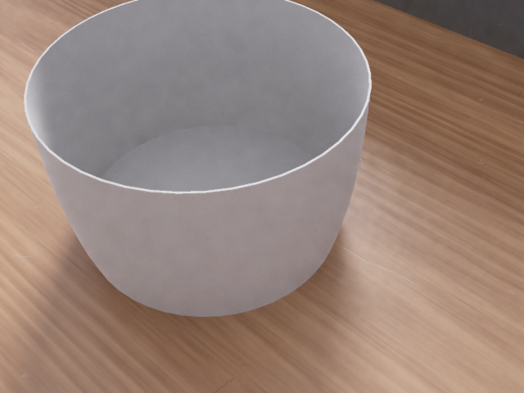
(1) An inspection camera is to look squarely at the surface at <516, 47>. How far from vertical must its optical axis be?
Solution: 90°
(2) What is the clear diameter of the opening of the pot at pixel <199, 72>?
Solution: 17.7 cm
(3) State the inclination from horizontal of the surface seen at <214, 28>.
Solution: 89°
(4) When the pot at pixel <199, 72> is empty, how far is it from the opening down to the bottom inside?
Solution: 10.1 cm
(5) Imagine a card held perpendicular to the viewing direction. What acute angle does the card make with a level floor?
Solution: 44°
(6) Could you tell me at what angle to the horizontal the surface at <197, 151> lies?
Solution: 0°
